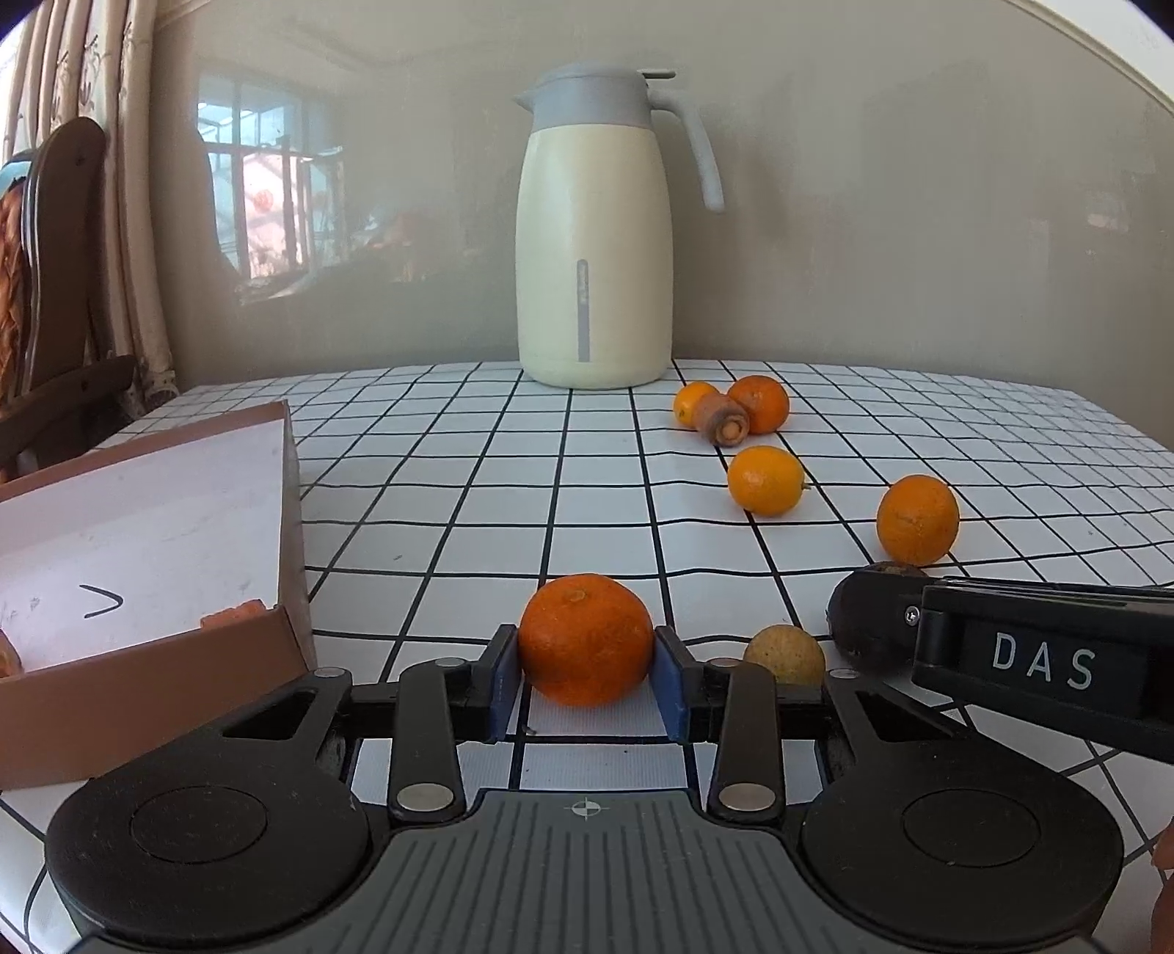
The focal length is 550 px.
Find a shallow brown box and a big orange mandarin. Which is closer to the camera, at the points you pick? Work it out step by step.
Shallow brown box: pixel (128, 541), depth ≈ 22.8 cm
Big orange mandarin: pixel (585, 630), depth ≈ 13.4 cm
Compare the depths: 13.4 < 22.8
Closer: big orange mandarin
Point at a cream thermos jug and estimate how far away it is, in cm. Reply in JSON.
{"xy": [593, 253], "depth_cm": 38.2}
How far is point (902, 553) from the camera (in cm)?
20.5
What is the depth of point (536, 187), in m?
0.38
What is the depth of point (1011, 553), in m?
0.22
